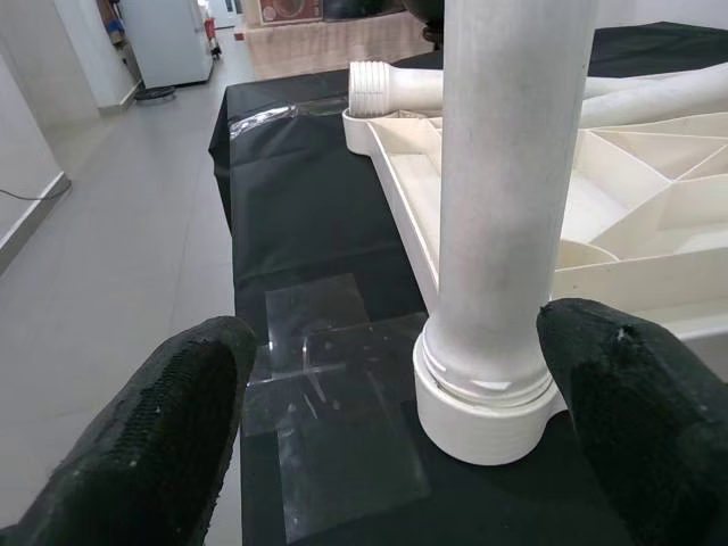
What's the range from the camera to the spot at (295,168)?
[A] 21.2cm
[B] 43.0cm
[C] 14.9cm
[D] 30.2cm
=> B
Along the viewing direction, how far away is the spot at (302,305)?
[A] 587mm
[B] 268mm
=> B
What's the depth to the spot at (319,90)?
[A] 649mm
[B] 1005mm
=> A
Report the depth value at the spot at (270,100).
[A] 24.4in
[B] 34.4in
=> A
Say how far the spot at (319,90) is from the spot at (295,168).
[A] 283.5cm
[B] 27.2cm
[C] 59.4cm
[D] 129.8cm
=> B
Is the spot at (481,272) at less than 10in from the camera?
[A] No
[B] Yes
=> B
